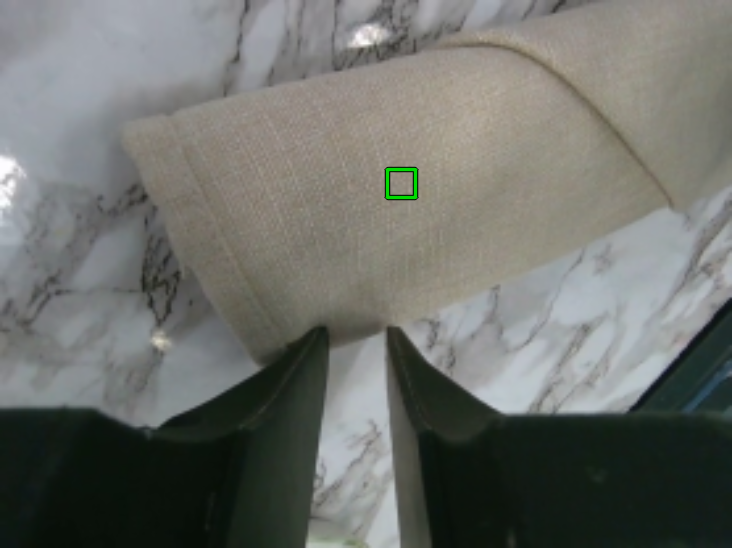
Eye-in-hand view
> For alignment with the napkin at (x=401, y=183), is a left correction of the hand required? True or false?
False
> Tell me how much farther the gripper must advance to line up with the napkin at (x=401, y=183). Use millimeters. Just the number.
12
